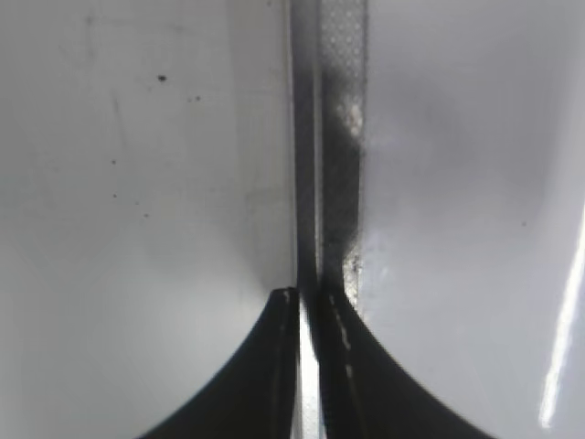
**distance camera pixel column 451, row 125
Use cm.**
10.2 cm

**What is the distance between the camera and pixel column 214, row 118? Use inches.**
4.0 in

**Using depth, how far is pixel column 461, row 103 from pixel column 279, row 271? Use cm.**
5.8 cm

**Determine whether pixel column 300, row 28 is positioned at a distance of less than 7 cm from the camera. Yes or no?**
No

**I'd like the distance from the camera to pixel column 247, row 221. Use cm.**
11.1 cm

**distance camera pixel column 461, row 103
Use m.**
0.100 m

